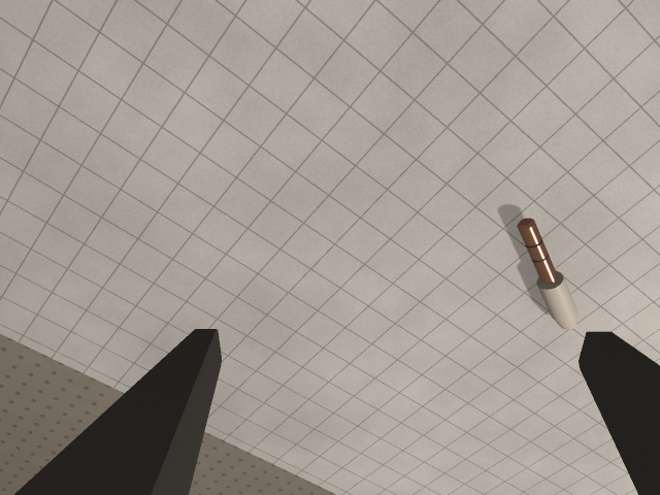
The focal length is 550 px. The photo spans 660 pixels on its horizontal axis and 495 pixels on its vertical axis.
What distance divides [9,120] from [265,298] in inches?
4.35

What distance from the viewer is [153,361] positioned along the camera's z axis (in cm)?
24.6

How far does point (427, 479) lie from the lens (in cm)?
29.3

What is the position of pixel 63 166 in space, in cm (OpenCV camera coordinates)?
(-9.4, -2.8, 19.4)

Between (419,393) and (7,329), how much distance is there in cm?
18.3

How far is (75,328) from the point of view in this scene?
23.5cm

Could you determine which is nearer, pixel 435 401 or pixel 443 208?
pixel 443 208

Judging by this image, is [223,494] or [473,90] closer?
[473,90]

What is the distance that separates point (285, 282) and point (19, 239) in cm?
10.2

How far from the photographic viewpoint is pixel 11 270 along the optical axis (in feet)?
0.717

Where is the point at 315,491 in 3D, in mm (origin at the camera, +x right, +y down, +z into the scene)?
(-43, 705, 1598)

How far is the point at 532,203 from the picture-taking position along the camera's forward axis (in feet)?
0.663

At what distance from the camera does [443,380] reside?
252 millimetres

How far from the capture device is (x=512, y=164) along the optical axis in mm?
194

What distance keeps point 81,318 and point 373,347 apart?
0.124 m

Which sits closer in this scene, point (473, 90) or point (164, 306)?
point (473, 90)

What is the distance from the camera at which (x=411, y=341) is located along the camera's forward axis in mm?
239
